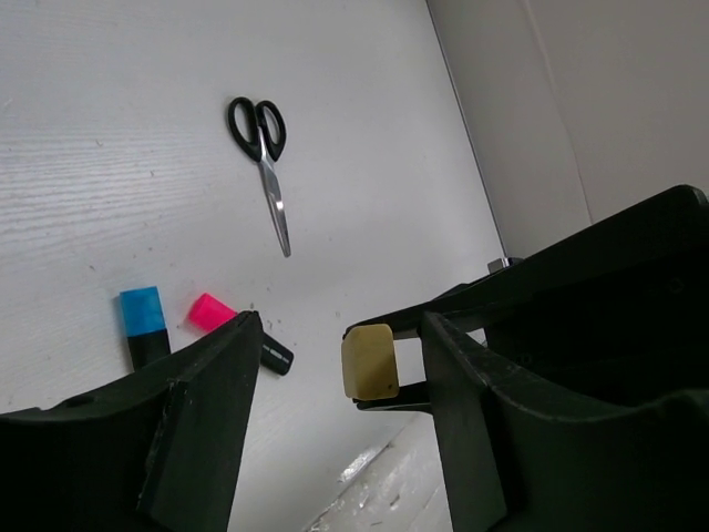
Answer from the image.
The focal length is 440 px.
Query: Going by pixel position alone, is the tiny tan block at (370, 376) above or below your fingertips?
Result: The tiny tan block at (370, 376) appears below the fingertips in the image.
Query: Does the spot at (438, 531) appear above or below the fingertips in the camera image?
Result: The spot at (438, 531) appears below the fingertips in the camera image.
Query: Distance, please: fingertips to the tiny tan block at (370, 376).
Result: The tiny tan block at (370, 376) is 0.026 m away.
